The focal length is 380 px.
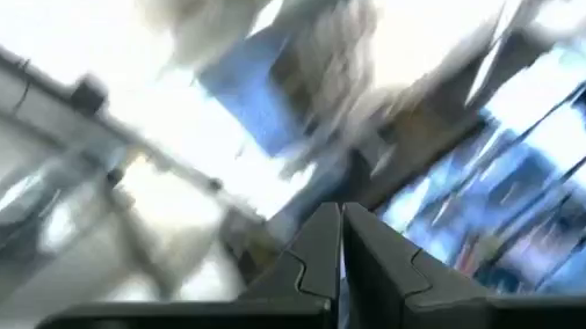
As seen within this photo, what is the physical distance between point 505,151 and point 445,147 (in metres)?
0.443

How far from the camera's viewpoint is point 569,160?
104.24 inches

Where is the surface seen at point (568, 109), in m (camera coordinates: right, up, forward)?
(2.091, 0.419, 2.743)

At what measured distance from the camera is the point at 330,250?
7.5cm

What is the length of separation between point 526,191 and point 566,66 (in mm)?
1072

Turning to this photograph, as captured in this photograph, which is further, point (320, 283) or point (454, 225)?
point (454, 225)

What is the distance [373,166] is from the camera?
2.884 metres

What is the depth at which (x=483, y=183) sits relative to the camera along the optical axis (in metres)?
2.731

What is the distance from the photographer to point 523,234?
257.1cm

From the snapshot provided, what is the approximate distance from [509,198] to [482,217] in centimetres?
24.8

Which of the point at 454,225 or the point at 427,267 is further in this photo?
the point at 454,225

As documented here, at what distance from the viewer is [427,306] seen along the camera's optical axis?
2.14 inches

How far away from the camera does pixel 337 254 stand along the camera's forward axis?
74 mm

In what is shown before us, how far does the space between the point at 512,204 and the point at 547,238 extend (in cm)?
31.3

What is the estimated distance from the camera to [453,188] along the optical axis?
2762 millimetres

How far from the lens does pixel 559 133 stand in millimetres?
2712

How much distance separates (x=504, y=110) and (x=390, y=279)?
3246mm

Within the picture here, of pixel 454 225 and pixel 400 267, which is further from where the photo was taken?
pixel 454 225

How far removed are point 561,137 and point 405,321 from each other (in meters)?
3.313

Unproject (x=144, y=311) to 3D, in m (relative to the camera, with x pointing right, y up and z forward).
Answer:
(-0.014, -0.014, 0.036)

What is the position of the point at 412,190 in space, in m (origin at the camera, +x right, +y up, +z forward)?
(0.906, -0.197, 2.819)
